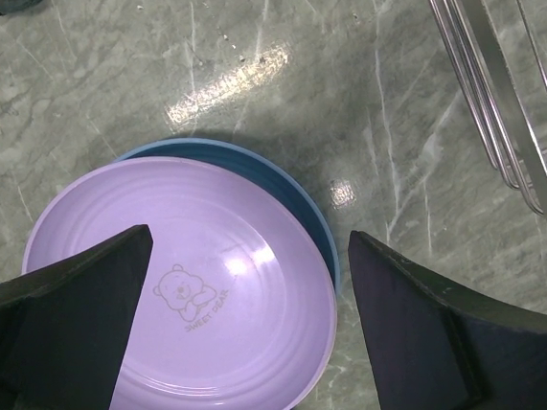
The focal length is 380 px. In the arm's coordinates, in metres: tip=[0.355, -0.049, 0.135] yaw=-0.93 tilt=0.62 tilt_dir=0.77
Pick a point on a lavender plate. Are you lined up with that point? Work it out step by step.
Lavender plate: at (234, 328)
Going straight down, the gripper lands at: (265, 194)
Gap right in the image ≈ -0.022 m
Gap up in the image ≈ -0.102 m
Image right, in the arm's axes = (cos(yaw), sin(yaw)) = (cos(-0.93), sin(-0.93)) = (0.598, -0.802)
Image up, in the arm's axes = (-sin(yaw), cos(yaw)) = (0.802, 0.598)
Move = gap right × image right + gap up × image up = -0.022 × (0.598, -0.802) + (-0.102) × (0.802, 0.598) = (-0.095, -0.043) m
Goal = tip + move = (0.355, -0.049) + (-0.095, -0.043) = (0.260, -0.092) m
Distance to move = √((-0.095)² + (-0.043)²) = 0.104 m
Lined up (within 0.02 m)? 0.104 ≥ 0.02, so no
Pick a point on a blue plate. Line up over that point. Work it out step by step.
Blue plate: at (234, 158)
Going straight down, the gripper lands at: (265, 194)
Gap right in the image ≈ -0.023 m
Gap up in the image ≈ 0.014 m
Image right, in the arm's axes = (cos(yaw), sin(yaw)) = (cos(-0.93), sin(-0.93)) = (0.598, -0.802)
Image up, in the arm's axes = (-sin(yaw), cos(yaw)) = (0.802, 0.598)
Move = gap right × image right + gap up × image up = -0.023 × (0.598, -0.802) + 0.014 × (0.802, 0.598) = (-0.003, 0.027) m
Goal = tip + move = (0.355, -0.049) + (-0.003, 0.027) = (0.352, -0.022) m
Distance to move = √((-0.003)² + 0.027²) = 0.027 m
Lined up already (within 0.02 m)? 0.027 ≥ 0.02, so no
